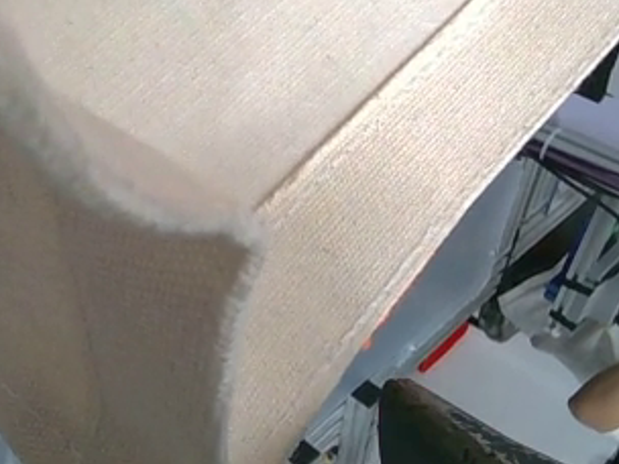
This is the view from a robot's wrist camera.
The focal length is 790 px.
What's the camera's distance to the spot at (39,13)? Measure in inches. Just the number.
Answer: 5.6
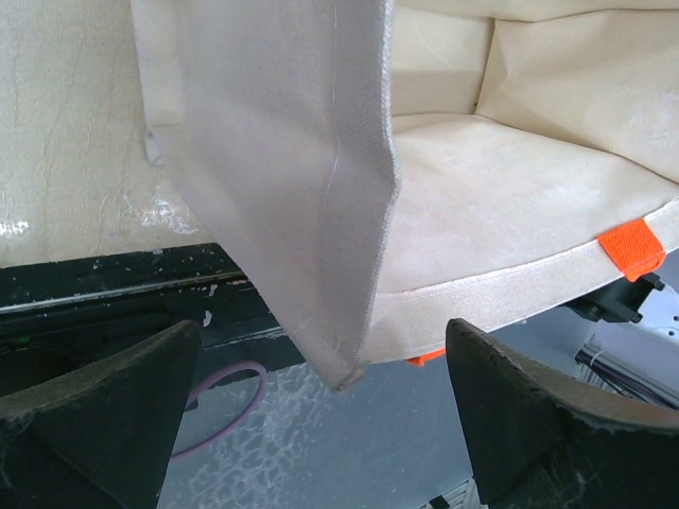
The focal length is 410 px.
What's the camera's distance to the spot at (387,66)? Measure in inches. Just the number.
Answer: 3.5
